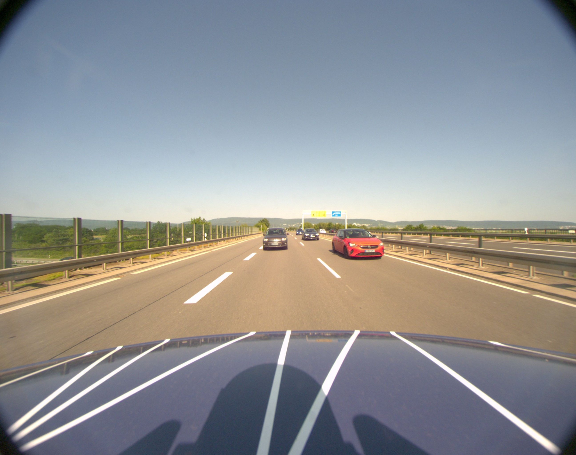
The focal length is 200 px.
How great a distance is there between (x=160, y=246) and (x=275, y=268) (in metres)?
9.16

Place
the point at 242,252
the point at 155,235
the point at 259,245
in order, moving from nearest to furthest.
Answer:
the point at 155,235 < the point at 242,252 < the point at 259,245

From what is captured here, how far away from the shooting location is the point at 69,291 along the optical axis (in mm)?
5829

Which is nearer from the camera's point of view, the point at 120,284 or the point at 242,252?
the point at 120,284

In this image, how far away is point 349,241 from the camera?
11215mm

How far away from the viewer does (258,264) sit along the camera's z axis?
9535mm

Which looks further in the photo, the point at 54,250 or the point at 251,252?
the point at 251,252

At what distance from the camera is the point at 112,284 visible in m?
6.75

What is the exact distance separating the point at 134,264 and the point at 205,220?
60.6 m

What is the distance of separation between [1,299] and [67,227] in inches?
128

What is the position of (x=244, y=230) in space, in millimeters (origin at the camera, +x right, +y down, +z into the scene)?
(-8779, 202, 39672)

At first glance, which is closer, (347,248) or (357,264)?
(357,264)

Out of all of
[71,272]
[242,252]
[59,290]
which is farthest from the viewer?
[242,252]

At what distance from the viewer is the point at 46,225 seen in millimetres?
6883

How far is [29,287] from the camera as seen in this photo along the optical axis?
236 inches

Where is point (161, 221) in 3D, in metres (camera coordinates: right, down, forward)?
(-42.35, -2.79, 67.04)

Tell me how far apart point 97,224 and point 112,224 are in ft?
2.42

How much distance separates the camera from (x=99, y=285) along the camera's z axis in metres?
6.61

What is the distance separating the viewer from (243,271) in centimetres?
811

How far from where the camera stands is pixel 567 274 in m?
4.22

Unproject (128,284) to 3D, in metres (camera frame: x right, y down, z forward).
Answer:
(-5.28, 1.79, 6.62)

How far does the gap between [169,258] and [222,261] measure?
359 cm

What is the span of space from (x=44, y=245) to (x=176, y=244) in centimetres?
817
